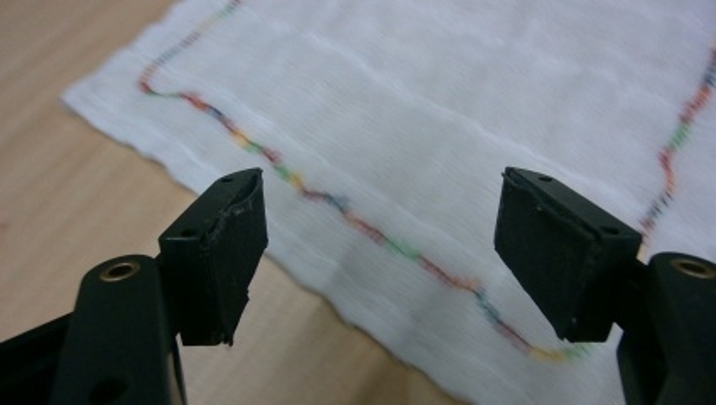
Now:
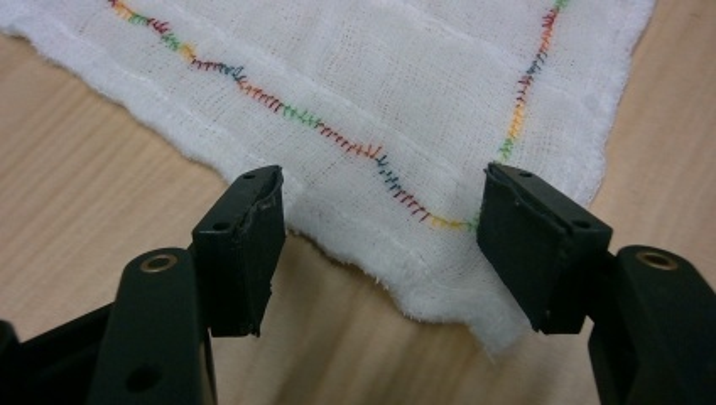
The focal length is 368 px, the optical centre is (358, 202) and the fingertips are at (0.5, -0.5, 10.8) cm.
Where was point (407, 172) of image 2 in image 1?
[505, 305]
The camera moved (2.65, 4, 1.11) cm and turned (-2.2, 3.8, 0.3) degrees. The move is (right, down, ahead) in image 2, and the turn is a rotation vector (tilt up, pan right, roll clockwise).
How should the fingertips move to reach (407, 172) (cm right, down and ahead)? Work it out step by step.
Match in image 1: (505, 305)
Lens distortion: small
With the camera's turn undone = (505, 305) rotated by (2.2, -3.8, -0.3) degrees = (477, 287)
Shift in y = 287 - 172 = 115 px
Pixels from centre = 287 - 202 = 85 px
Depth = (focal length * move down - pixels from centre * move ahead) / shift = (368 * 4 - 85 * 1.11) / 115 = (1472 - 94.35) / 115 = 1377.65 / 115 = 12.0 cm
Right of the camera = (x - centre x) * depth / focal length = (407 - 358) * 12.0 / 368 = 1.6 cm
Down from the camera = (y - centre y) * depth / focal length = (172 - 202) * 12.0 / 368 = -1.0 cm
Offset = (right, down, depth) - fingertips = (1.6, -1.0, 12.0) - (0.5, -0.5, 10.8) = (1.1, -0.5, 1.2) cm
Between the fingers? maybe
